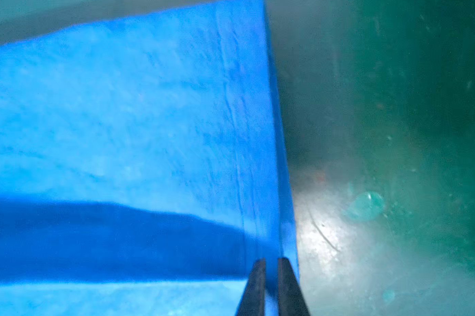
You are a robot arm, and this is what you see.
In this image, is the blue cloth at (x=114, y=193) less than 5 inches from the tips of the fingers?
Yes

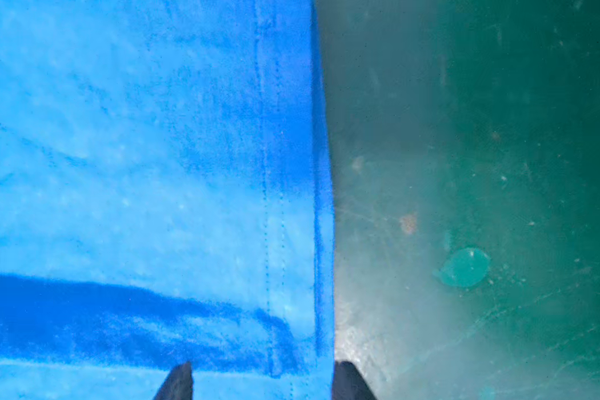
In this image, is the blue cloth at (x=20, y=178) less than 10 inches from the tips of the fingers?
Yes

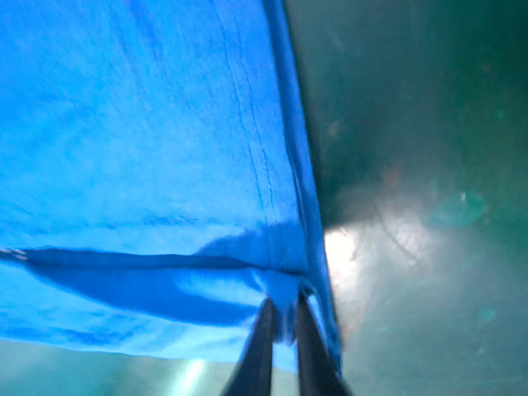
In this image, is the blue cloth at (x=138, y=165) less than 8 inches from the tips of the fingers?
Yes

